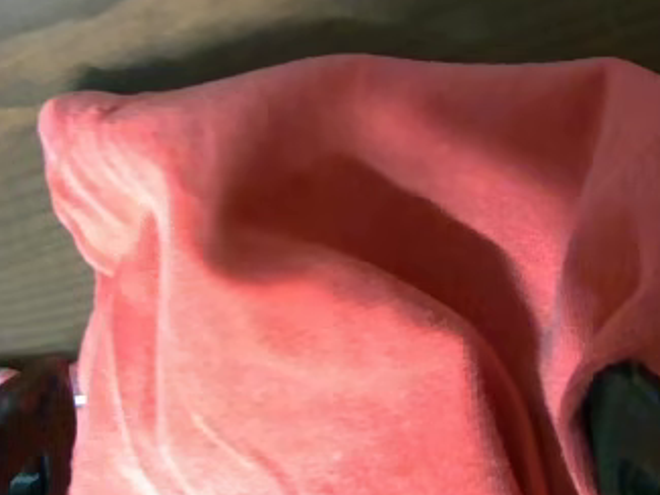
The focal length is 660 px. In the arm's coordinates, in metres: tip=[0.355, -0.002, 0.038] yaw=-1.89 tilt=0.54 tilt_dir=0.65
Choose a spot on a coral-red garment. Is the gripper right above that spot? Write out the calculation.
Coral-red garment: pixel (394, 236)
Spot straight below the gripper: (384, 354)
Error right in the picture ≈ -0.004 m
Error up in the picture ≈ 0.018 m
Picture right, in the arm's axes = (cos(yaw), sin(yaw)) = (cos(-1.89), sin(-1.89)) = (-0.314, -0.949)
Picture up, in the arm's axes = (-sin(yaw), cos(yaw)) = (0.949, -0.314)
Move = error right × picture right + error up × picture up = -0.004 × (-0.314, -0.949) + 0.018 × (0.949, -0.314) = (0.018, -0.002) m
New position = tip + move = (0.355, -0.002) + (0.018, -0.002) = (0.373, -0.004) m
Length of the move = √(0.018² + (-0.002)²) = 0.018 m
Lined up (within 0.02 m)? 0.018 < 0.02, so yes
